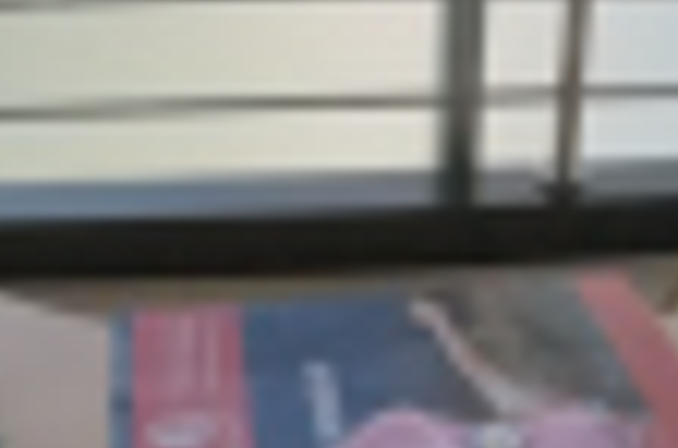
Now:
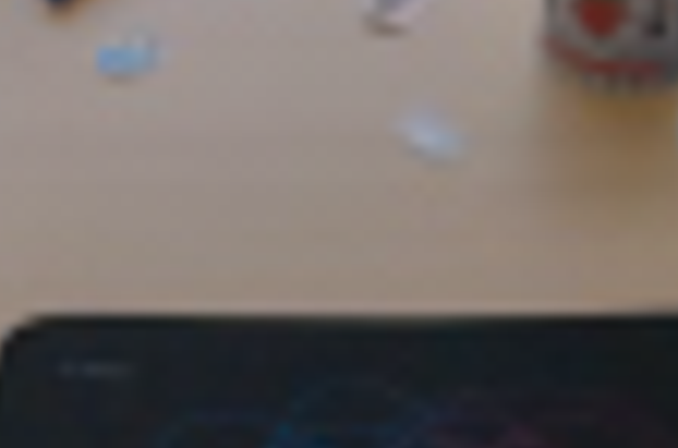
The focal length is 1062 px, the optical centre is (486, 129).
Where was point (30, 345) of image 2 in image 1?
out of view
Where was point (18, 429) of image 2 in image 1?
out of view
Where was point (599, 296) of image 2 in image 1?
out of view
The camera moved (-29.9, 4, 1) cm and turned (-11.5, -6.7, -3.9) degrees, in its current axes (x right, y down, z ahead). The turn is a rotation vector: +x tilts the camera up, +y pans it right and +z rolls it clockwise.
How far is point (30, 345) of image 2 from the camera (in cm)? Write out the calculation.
In image 1: out of view, so can't triangulate
Depth: about 33.5 cm
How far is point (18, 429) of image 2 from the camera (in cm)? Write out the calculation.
In image 1: out of view, so can't triangulate
Depth: about 30.7 cm
